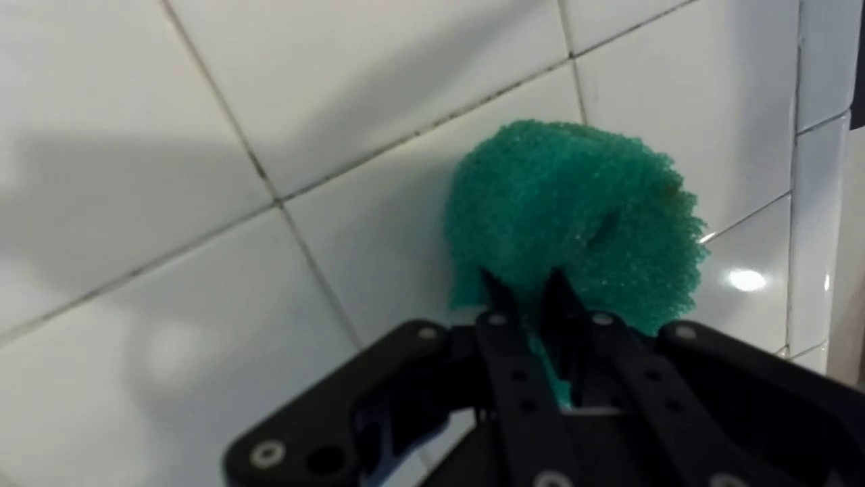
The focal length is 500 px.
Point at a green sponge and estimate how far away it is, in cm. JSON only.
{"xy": [569, 201], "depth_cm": 15.0}
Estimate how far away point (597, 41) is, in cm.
17.8
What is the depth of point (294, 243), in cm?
16.2
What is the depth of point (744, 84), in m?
0.21
